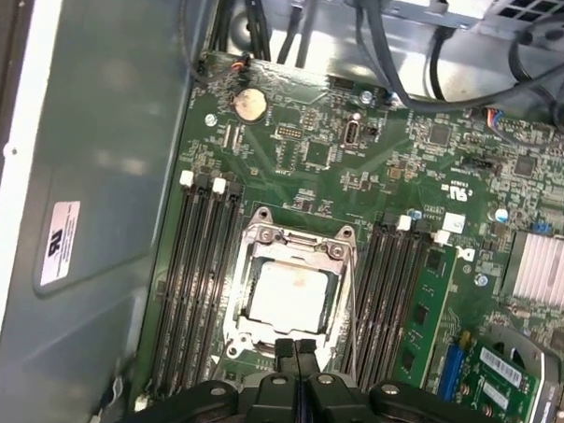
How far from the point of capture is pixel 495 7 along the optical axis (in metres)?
0.233

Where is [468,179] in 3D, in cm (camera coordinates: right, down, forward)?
(12.0, -2.1, 24.1)

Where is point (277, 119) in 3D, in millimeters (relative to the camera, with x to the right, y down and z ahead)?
(-3, -59, 239)

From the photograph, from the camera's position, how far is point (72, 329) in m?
0.157

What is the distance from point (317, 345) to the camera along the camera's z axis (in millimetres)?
240

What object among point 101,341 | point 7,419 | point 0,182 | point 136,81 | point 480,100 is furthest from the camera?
point 480,100

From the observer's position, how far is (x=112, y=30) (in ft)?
0.443

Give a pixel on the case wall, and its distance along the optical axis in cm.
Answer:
(99, 124), 14.2 cm

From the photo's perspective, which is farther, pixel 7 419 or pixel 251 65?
pixel 251 65

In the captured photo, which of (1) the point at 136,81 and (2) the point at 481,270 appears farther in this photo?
(2) the point at 481,270

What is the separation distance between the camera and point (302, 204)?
241mm

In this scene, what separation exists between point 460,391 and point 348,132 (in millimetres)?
173

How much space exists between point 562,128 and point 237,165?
7.95 inches

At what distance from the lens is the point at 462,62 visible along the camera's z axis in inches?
9.81

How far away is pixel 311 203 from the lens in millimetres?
241

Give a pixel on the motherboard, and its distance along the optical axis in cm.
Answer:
(295, 143), 24.0 cm

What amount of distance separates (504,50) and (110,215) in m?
0.266

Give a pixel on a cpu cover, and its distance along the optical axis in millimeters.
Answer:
(344, 288), 242 millimeters

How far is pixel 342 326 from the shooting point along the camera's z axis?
0.800ft

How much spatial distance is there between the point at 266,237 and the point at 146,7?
140mm
